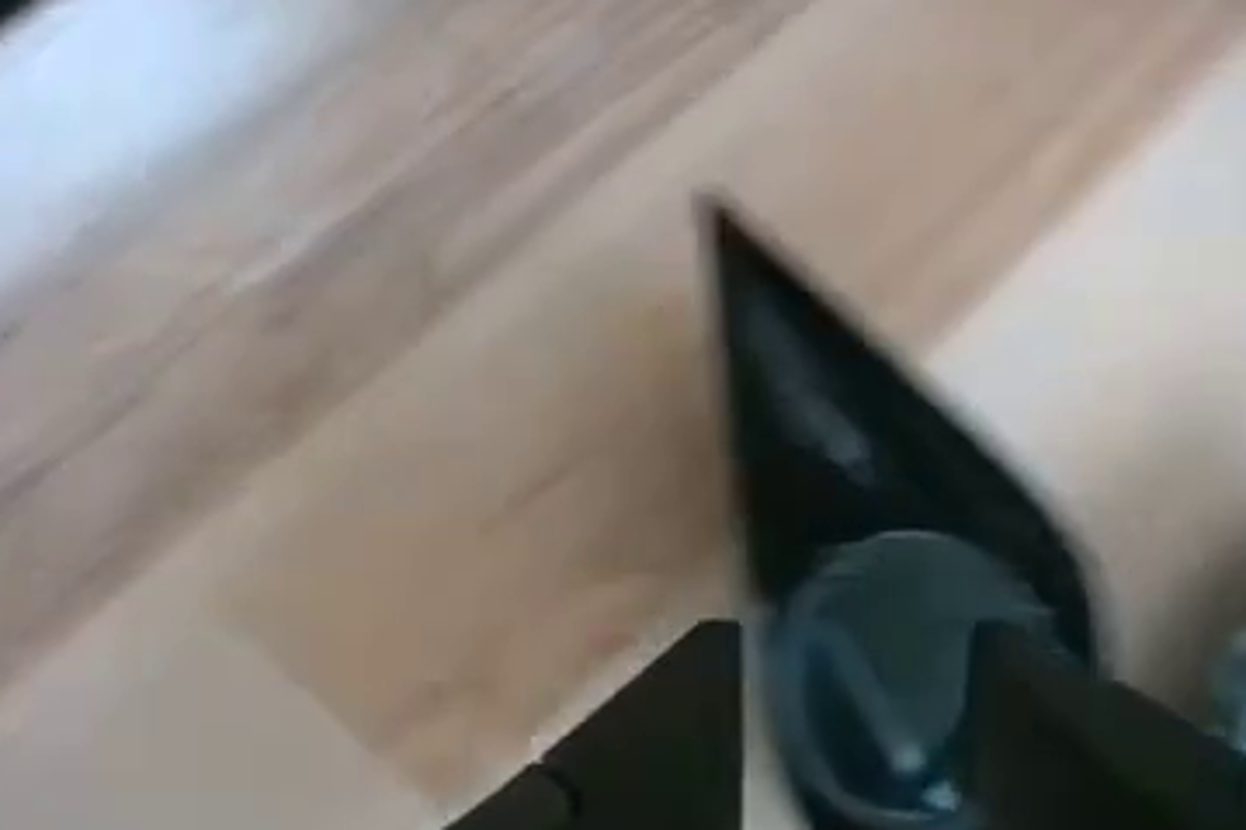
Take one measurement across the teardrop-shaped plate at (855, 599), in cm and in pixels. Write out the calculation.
Actual size ~ 3.9 cm
Edge pixels: (747, 560), (1046, 514)
Size in the image = sqrt((1046 - 747)**2 + (560 - 514)**2) = 303 px
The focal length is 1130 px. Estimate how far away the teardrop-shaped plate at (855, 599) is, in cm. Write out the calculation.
Distance = focal length * actual size / size in the image = 1130 * 3.9 / 303 = 14.5 cm
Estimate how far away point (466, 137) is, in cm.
13.3
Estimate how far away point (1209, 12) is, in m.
0.168
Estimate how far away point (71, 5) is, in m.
0.118
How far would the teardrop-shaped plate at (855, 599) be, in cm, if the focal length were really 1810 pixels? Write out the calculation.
Distance = focal length * actual size / size in the image = 1810 * 3.9 / 303 = 23.3 cm
